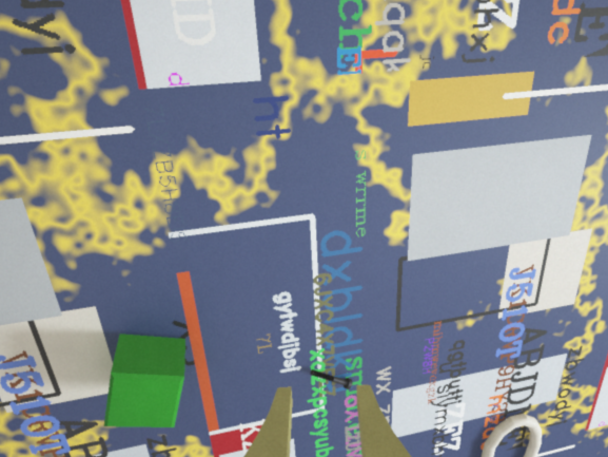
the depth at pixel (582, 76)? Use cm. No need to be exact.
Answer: Looks like 20 cm.
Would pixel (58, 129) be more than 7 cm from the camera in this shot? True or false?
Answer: true
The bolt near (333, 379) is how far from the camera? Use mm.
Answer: The bolt near (333, 379) sits about 239 mm away.
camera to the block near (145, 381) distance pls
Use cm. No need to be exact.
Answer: The block near (145, 381) sits about 19 cm away.
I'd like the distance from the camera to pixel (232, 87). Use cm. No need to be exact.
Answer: Roughly 18 cm.
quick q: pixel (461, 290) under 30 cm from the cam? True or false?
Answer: true
